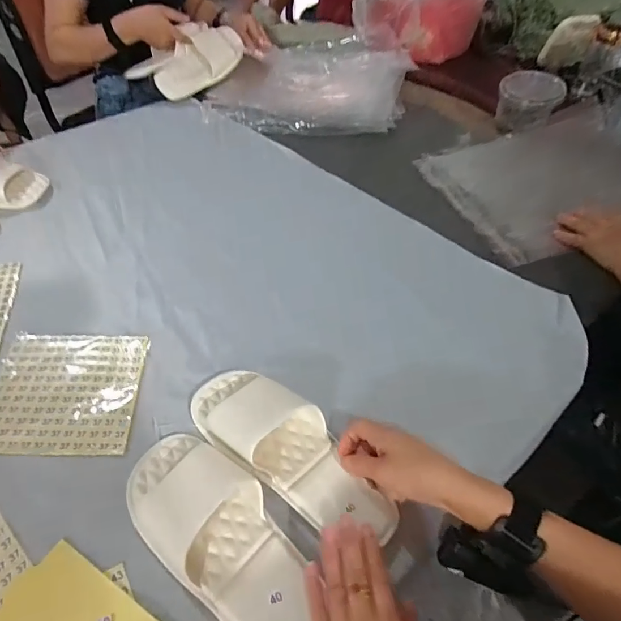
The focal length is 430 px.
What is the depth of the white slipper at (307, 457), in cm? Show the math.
Edge pixels: (206, 381), (393, 536)
True size across the view: about 24.5 cm
Size in the image = sqrt((393 - 206)^2 + (536 - 381)^2) = 243 px
Depth = focal length * true size / size in the image = 430 * 24.5 / 243 = 43.4 cm
